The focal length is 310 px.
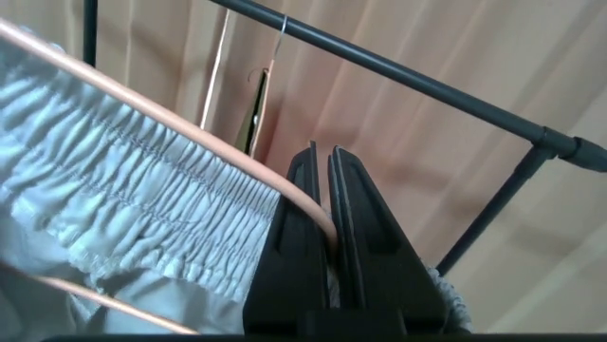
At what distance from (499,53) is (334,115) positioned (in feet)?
1.115

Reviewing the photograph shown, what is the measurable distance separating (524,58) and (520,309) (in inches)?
31.07

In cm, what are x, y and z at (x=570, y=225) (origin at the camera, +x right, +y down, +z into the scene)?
(67.2, 13.3, 76.4)

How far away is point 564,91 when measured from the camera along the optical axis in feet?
1.943

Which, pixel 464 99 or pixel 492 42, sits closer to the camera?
pixel 464 99

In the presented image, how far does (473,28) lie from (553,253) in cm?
65.1

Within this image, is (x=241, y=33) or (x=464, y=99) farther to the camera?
(x=241, y=33)

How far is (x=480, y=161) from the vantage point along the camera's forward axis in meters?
0.705

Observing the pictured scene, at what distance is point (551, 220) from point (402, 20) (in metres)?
0.623

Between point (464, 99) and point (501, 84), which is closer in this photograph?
point (464, 99)

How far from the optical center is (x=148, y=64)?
74.8 cm

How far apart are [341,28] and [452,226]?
0.575 metres

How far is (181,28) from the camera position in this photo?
0.686 metres

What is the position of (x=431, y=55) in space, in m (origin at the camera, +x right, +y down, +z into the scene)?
(0.255, -0.228, 0.604)

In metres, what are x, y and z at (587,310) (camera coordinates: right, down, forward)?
(0.843, 0.405, 0.905)

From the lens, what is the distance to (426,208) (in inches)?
31.46

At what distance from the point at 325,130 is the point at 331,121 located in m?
0.028

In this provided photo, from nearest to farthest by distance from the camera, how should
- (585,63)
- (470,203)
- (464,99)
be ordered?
(464,99) → (585,63) → (470,203)

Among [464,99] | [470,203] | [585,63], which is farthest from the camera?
[470,203]

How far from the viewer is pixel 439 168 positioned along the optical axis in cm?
73.4

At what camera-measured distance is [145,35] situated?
2.321 ft

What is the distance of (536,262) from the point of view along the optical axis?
0.844 meters

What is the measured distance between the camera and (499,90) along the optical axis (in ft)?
2.015
